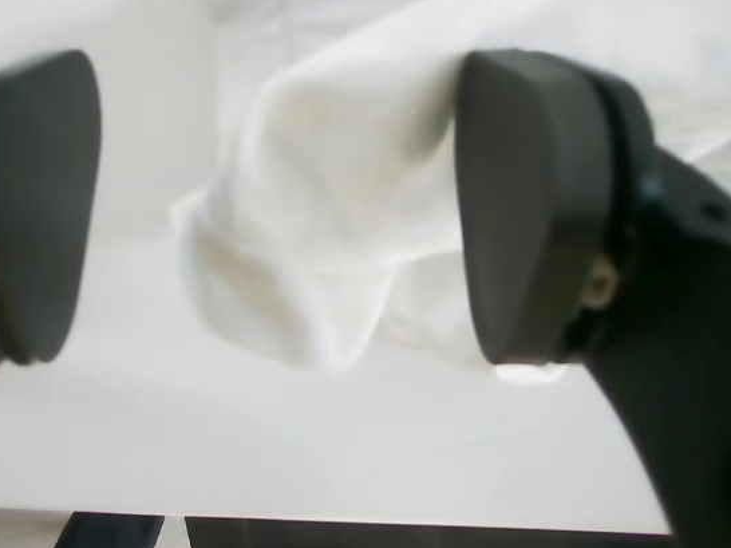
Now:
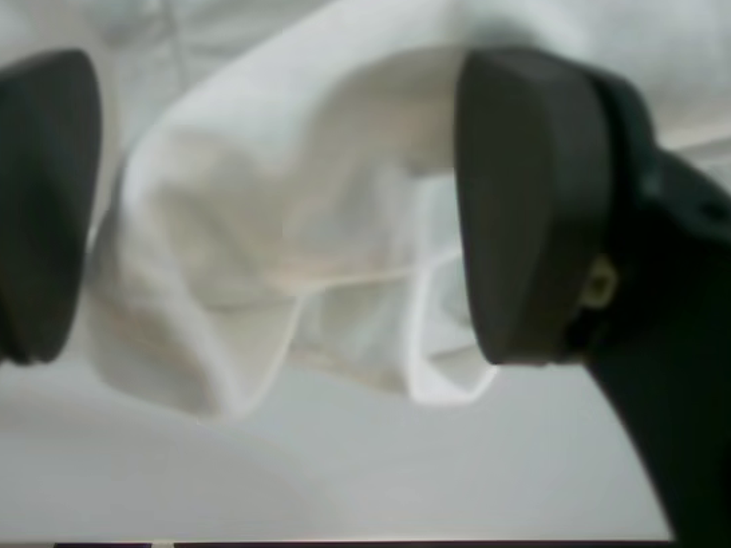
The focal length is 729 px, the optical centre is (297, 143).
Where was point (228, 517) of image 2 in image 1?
[250, 496]
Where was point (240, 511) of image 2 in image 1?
[262, 490]
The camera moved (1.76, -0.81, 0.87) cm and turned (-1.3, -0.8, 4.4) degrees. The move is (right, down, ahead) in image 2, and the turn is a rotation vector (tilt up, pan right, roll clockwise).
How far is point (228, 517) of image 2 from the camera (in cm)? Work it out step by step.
Same point in image 1: (250, 496)
Lens distortion: small
Corrected for the turn = (250, 496) rotated by (1.3, 0.8, -4.4) degrees = (287, 478)
Shift in x = 287 - 228 = 59 px
Pixels from centre = 287 - 297 = -10 px
Depth = (focal length · move right - pixels from centre · move ahead) / shift = (729 · 1.76 - (-10) · 0.87) / 59 = (1283.04 - (-8.7)) / 59 = 1291.74 / 59 = 21.9 cm
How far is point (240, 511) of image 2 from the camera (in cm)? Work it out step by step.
Same point in image 1: (262, 490)
Lens distortion: small
Corrected for the turn = (262, 490) rotated by (1.3, 0.8, -4.4) degrees = (298, 471)
Shift in x = 298 - 240 = 58 px
Pixels from centre = 298 - 297 = 1 px
Depth = (focal length · move right - pixels from centre · move ahead) / shift = (729 · 1.76 - 1 · 0.87) / 58 = (1283.04 - 0.87) / 58 = 1282.17 / 58 = 22.1 cm
